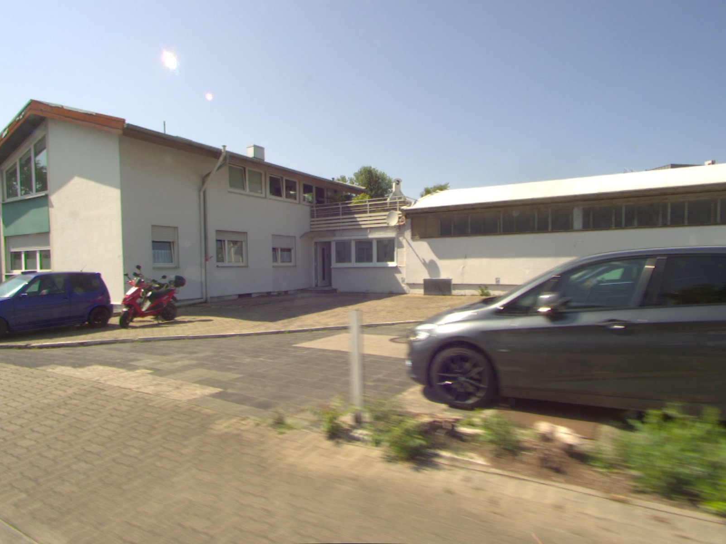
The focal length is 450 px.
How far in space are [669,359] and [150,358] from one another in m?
6.72

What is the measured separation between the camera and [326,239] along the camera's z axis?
21.6 metres

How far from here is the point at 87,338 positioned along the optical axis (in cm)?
897

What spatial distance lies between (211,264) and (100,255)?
3.66 metres

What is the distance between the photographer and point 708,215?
562 inches

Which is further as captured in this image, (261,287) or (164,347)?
(261,287)

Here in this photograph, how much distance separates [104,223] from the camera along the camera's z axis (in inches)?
548

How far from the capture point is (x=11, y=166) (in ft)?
56.4

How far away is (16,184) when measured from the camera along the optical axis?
57.5 ft

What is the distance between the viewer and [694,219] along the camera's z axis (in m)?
14.5

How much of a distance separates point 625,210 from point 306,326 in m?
11.8

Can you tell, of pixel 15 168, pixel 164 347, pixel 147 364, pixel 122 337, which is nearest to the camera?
pixel 147 364

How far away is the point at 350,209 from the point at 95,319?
40.5 ft

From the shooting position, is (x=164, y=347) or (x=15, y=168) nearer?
(x=164, y=347)

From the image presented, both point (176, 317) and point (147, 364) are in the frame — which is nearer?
point (147, 364)

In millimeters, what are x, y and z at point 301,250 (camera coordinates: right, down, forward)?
(-2972, -980, 21112)

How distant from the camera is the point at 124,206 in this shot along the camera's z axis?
13.4 meters

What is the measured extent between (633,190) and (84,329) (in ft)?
54.2

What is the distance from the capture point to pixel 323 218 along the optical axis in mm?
21397

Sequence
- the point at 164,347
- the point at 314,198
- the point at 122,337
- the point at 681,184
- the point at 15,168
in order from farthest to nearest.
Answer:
the point at 314,198 → the point at 15,168 → the point at 681,184 → the point at 122,337 → the point at 164,347

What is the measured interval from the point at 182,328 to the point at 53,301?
2.94 meters

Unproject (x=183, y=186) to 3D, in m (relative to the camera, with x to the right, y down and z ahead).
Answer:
(-6.23, -2.86, 15.32)

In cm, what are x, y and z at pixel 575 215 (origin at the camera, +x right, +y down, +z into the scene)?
(754, -195, 1619)
